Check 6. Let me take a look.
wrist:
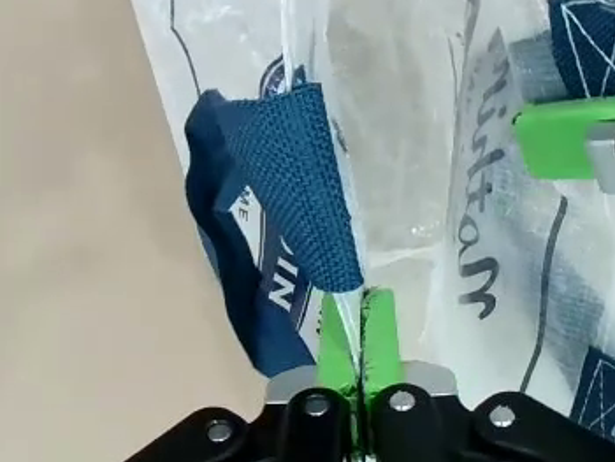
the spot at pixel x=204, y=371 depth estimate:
445 millimetres
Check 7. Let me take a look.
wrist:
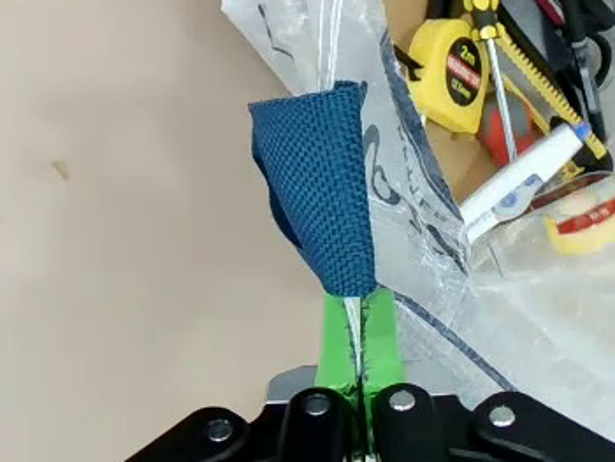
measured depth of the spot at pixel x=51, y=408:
404 millimetres
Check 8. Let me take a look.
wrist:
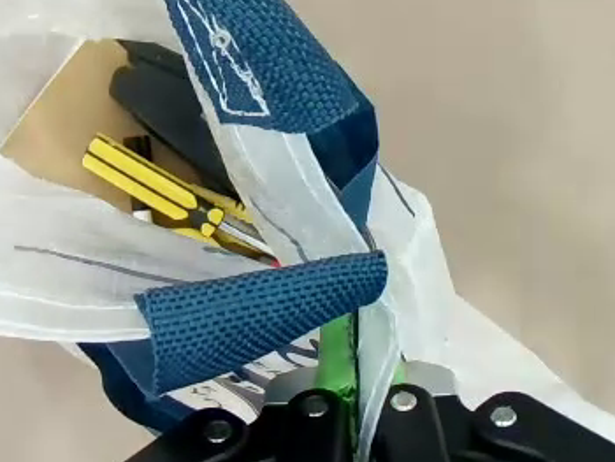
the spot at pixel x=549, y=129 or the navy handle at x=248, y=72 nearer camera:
the navy handle at x=248, y=72
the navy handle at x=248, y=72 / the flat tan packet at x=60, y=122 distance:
255 millimetres
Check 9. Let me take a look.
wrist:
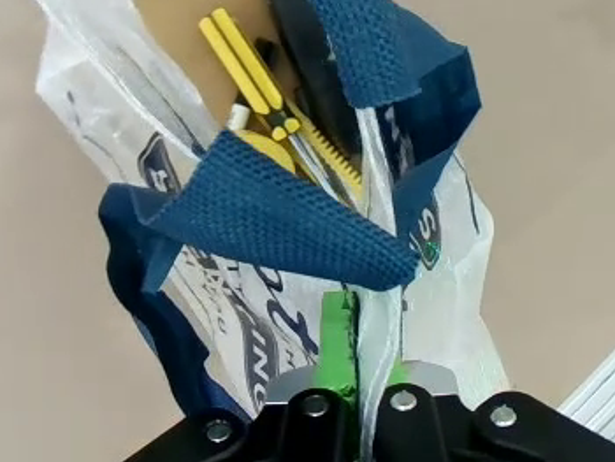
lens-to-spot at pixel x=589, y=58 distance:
408 millimetres
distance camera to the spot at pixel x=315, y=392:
116 millimetres
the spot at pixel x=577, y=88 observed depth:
412 millimetres
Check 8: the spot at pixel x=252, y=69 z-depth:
122 millimetres
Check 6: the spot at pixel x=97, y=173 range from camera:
377 millimetres
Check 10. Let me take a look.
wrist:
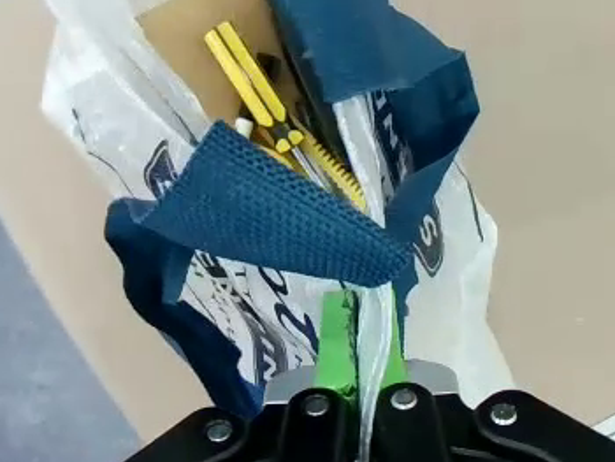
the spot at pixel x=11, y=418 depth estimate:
1627 millimetres
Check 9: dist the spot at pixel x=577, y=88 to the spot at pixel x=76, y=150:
338 millimetres
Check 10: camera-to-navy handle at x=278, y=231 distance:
118 millimetres
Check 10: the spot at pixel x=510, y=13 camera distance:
450 millimetres
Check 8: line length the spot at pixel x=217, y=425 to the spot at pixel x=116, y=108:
273 millimetres
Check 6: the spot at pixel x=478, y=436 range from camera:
102 millimetres
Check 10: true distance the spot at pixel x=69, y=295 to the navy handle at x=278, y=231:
492 millimetres
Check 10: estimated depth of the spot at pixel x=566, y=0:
441 millimetres
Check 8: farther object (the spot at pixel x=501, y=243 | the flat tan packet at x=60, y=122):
the spot at pixel x=501, y=243
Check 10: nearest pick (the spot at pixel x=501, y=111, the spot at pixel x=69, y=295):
the spot at pixel x=501, y=111
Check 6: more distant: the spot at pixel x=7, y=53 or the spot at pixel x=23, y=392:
the spot at pixel x=23, y=392
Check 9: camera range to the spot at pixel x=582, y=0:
397 millimetres
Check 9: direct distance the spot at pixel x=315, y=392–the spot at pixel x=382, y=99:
57 millimetres
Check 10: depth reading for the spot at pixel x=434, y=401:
110 millimetres
